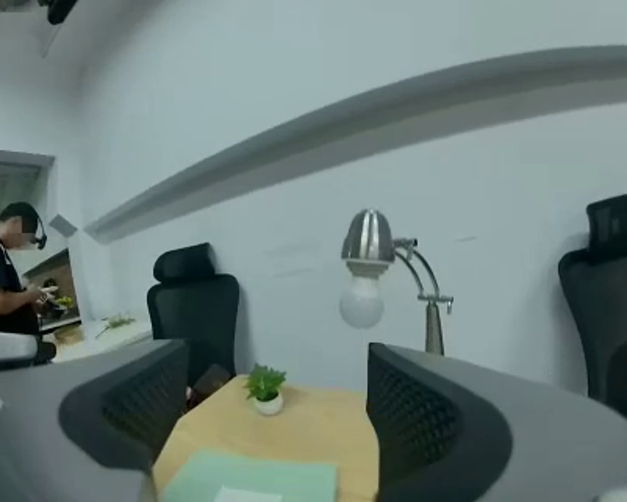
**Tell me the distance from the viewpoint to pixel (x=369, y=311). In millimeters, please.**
244 mm

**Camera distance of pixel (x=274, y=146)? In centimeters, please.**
85.8 cm

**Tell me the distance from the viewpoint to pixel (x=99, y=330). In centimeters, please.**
102.7 cm

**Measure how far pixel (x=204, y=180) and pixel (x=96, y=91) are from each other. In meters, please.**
1.448 m

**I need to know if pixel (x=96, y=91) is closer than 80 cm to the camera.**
no

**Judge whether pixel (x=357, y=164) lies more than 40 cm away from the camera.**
yes

